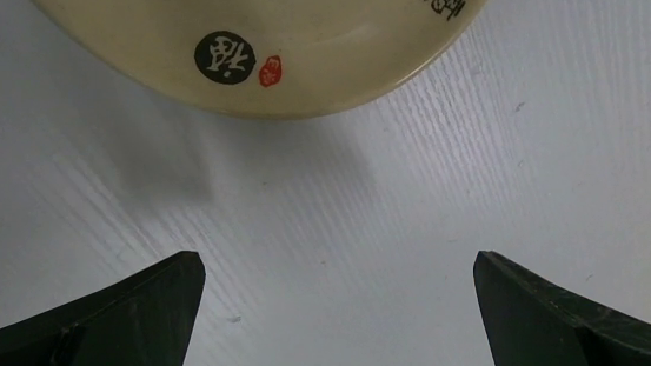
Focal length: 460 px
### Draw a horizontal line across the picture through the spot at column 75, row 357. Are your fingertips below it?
No.

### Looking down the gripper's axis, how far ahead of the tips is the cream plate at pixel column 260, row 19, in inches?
The cream plate at pixel column 260, row 19: 2.1 inches.

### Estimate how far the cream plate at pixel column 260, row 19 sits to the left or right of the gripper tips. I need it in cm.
Probably 2.3 centimetres to the left.

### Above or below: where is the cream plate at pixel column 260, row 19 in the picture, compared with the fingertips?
The cream plate at pixel column 260, row 19 appears above the fingertips in the picture.

